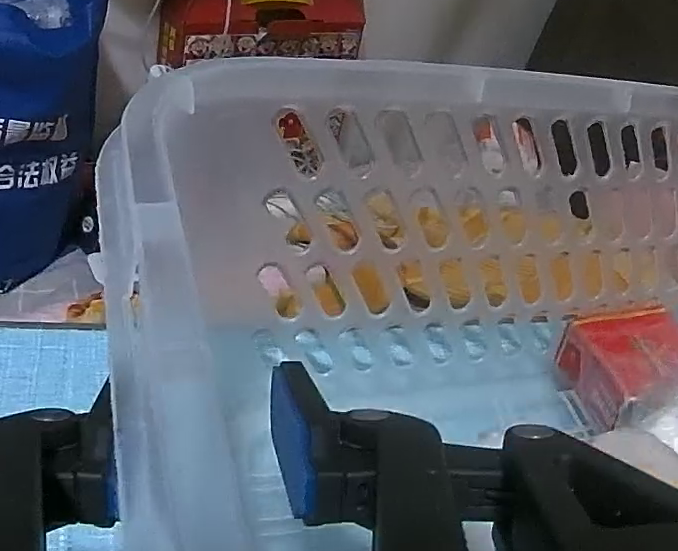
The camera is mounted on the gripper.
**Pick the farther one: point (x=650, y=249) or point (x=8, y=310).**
point (x=8, y=310)

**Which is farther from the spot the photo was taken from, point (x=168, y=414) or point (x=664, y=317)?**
point (x=664, y=317)

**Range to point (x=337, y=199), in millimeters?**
224 millimeters

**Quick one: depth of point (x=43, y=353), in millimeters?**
276 millimeters

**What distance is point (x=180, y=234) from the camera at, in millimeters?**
145 millimeters

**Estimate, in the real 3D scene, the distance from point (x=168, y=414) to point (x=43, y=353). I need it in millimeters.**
187 millimeters

